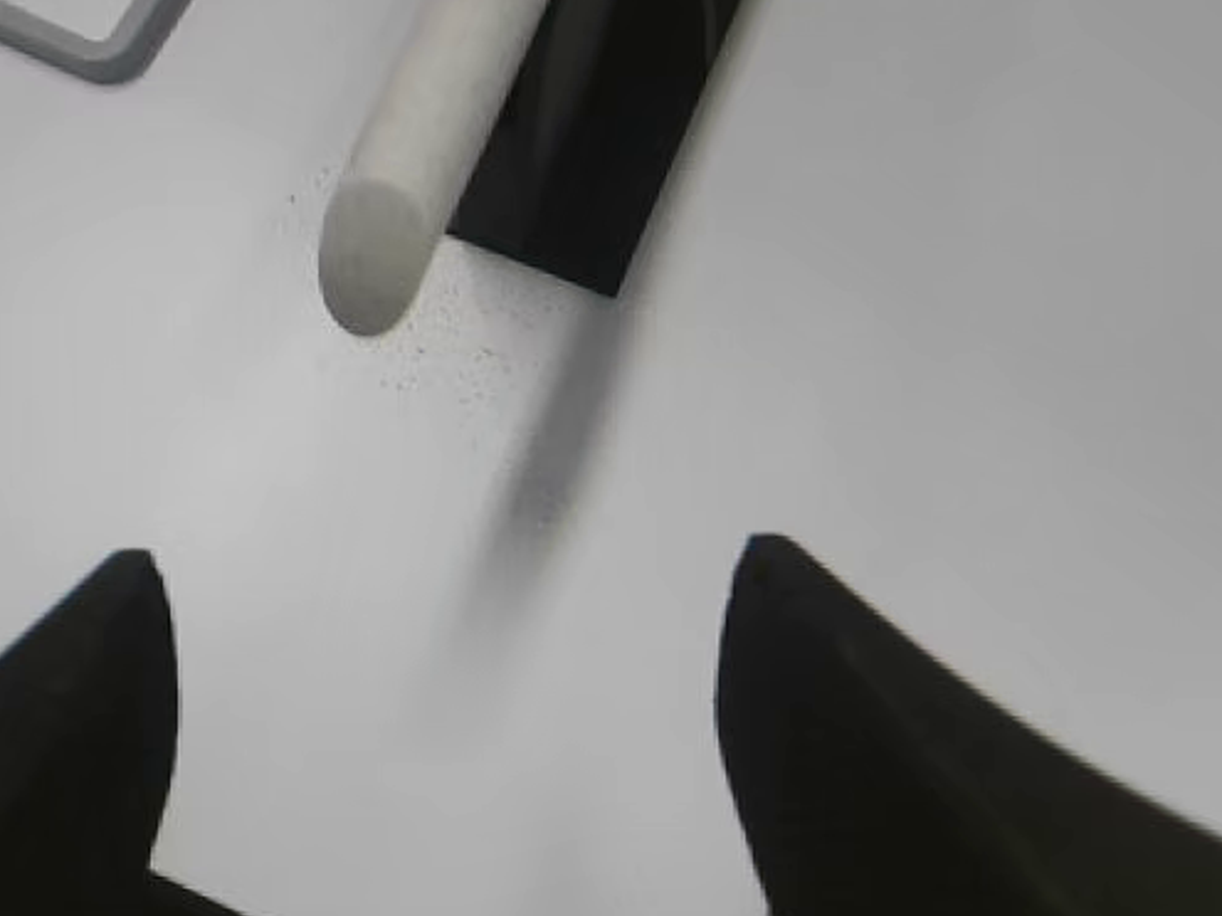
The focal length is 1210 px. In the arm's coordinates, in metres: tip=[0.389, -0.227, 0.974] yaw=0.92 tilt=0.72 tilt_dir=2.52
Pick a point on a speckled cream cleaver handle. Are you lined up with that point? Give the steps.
Speckled cream cleaver handle: at (418, 149)
Spot straight below the gripper: (464, 709)
Error right in the picture: about -0.005 m
Error up in the picture: about 0.081 m
Picture right, in the arm's axes = (cos(yaw), sin(yaw)) = (cos(0.92), sin(0.92)) = (0.606, 0.796)
Picture up, in the arm's axes = (-sin(yaw), cos(yaw)) = (-0.796, 0.606)
Move = error right * picture right + error up * picture up = -0.005 * (0.606, 0.796) + 0.081 * (-0.796, 0.606) = (-0.068, 0.045) m
Goal = tip + move = (0.389, -0.227) + (-0.068, 0.045) = (0.321, -0.182) m
Length of the move = sqrt((-0.068)^2 + 0.045^2) = 0.082 m
Lined up (within 0.02 m)? 0.082 >= 0.02, so no
